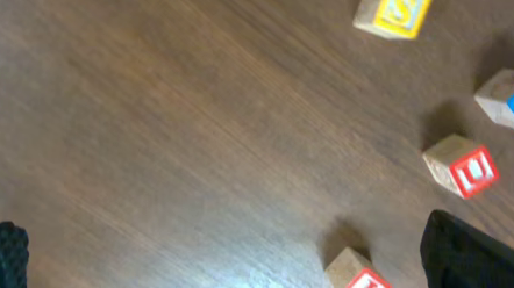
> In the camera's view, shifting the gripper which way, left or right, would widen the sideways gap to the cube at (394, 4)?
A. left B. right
A
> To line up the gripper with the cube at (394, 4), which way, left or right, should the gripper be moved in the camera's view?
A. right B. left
A
